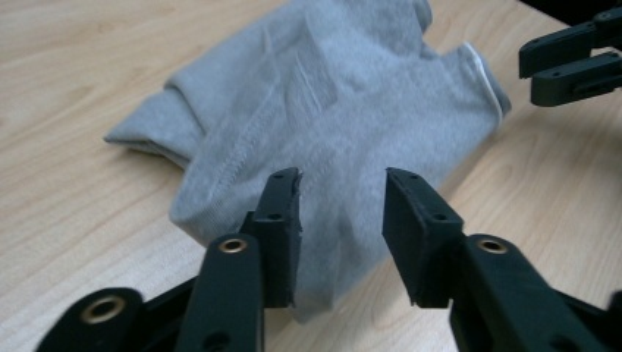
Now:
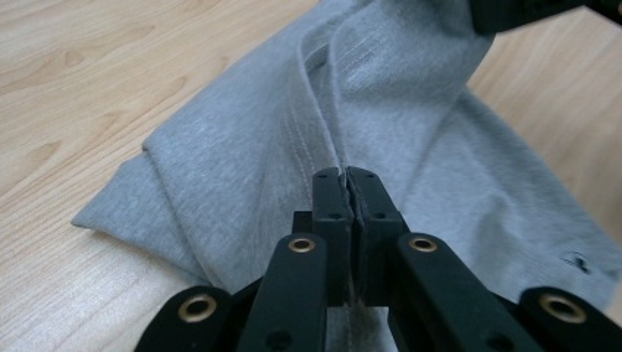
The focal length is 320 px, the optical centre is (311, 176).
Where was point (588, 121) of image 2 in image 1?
hidden
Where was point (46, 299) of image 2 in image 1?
[80, 198]
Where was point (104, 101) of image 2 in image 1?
[131, 60]
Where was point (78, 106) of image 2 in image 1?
[109, 62]
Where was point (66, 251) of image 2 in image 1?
[98, 165]
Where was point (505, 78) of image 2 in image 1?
hidden
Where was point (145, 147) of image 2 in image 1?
[169, 83]
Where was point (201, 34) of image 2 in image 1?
[215, 16]
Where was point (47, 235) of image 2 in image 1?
[81, 152]
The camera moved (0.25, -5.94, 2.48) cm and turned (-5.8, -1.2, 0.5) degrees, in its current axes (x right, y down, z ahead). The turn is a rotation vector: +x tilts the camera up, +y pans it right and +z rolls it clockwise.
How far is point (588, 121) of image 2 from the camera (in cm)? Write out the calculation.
Match in image 1: hidden, so can't triangulate
Depth by eye ≈ 24.7 cm
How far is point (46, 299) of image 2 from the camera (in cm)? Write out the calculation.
Match in image 1: (80, 198)
Lens distortion: small
Corrected for the turn = (80, 198) rotated by (5.8, 1.2, -0.5) degrees = (91, 167)
Parallax in y = 167 - 299 = -132 px
Pixels from centre = 167 - 176 = -9 px
Depth = (focal length · move down - pixels from centre · move ahead) / parallax = (320 · (-5.94) - (-9) · 2.48) / (-132) = (-1900.8 - (-22.32)) / (-132) = -1878.48 / (-132) = 14.2 cm
